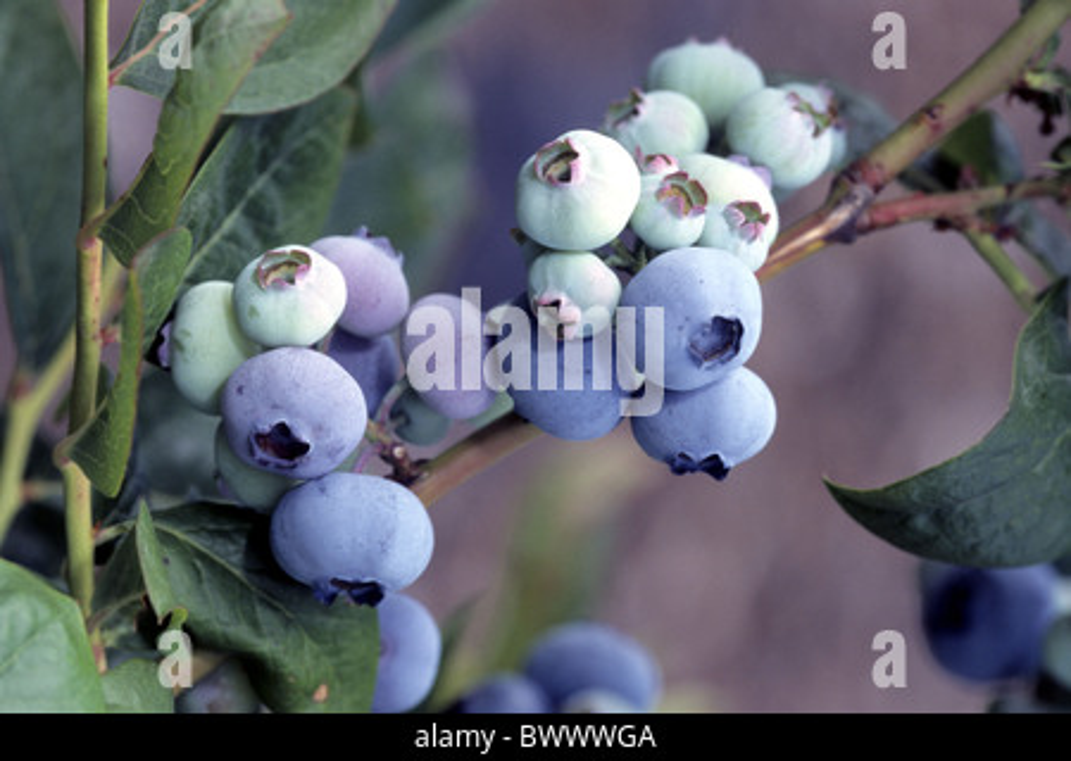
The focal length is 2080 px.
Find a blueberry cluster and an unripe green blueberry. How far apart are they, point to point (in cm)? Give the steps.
Blueberry cluster: at (660, 260), depth ≈ 19.7 cm
Unripe green blueberry: at (205, 343), depth ≈ 20.3 cm
Offset in the image plane ≈ 4.5 cm
Depth offset = 20.3 - 19.7 = 0.6 cm
Straight-line distance = sqrt(offset in the image plane^2 + depth offset^2) = sqrt(4.5^2 + 0.6^2) = 4.5 cm
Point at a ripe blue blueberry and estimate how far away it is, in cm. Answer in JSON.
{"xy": [351, 536], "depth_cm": 19.8}
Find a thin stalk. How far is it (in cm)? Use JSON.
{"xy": [1003, 267], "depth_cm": 24.6}
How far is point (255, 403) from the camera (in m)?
0.197
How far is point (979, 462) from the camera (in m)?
0.222
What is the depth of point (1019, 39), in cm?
23.1
